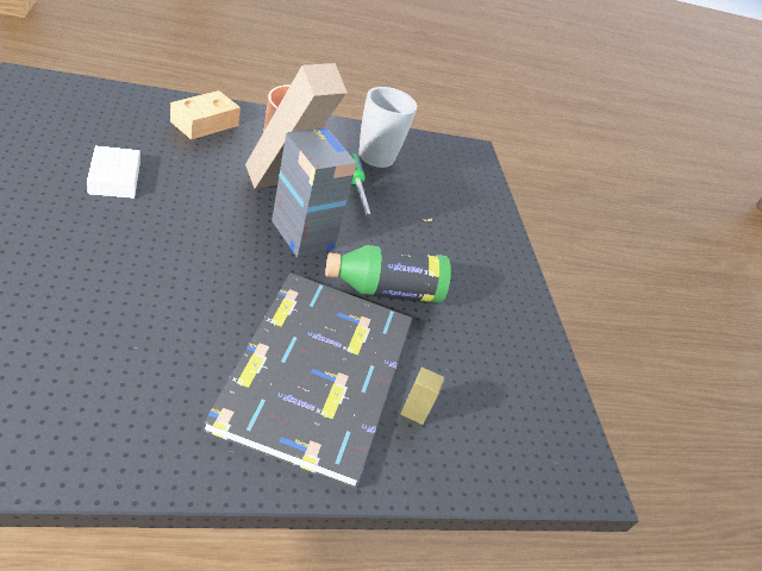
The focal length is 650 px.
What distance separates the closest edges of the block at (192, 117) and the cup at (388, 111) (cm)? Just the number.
19.0

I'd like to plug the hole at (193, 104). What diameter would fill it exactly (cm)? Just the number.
2.7

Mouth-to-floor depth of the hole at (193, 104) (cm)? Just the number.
0.6

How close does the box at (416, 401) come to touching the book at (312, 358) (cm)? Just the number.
2.1

